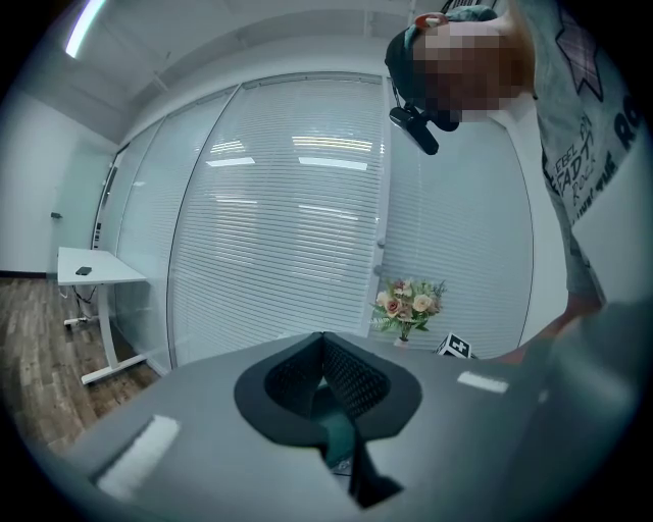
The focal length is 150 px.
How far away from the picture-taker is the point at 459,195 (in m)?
0.577

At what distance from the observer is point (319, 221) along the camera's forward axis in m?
0.630

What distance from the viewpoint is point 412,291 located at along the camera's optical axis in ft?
1.107

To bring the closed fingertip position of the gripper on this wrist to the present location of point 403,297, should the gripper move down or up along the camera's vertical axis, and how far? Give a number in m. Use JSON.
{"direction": "down", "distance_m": 0.044}

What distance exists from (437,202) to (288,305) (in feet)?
2.652

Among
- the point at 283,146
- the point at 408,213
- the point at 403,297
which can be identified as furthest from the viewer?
the point at 283,146

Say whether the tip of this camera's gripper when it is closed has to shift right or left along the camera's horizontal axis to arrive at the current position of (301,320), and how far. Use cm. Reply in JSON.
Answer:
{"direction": "left", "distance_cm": 9.9}

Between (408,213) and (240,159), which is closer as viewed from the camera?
(408,213)

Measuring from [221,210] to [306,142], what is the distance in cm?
54.8

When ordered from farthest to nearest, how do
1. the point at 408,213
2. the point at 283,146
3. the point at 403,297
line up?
1. the point at 283,146
2. the point at 408,213
3. the point at 403,297

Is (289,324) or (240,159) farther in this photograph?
(240,159)

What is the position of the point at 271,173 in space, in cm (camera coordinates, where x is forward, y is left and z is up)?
(66.6, 24.5, 40.4)

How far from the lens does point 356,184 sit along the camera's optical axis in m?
0.624

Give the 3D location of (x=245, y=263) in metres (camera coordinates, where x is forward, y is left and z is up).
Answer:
(0.654, 0.352, -0.025)

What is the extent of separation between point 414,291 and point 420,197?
1.606ft

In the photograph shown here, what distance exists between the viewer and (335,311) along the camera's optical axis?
60.4 cm

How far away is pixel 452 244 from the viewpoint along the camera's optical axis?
569 millimetres

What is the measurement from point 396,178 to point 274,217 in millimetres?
571

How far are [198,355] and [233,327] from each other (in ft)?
1.269

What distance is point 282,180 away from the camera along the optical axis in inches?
25.90

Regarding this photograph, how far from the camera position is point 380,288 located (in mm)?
582

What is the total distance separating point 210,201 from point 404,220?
963 millimetres

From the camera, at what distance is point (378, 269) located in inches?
22.57

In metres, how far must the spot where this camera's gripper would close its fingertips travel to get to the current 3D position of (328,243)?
0.524

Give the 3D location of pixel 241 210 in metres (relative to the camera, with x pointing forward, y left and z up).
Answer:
(0.670, 0.391, 0.227)

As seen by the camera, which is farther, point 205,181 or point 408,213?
point 205,181

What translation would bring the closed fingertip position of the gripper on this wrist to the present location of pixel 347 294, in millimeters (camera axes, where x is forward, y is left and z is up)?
(492, -89, -92)
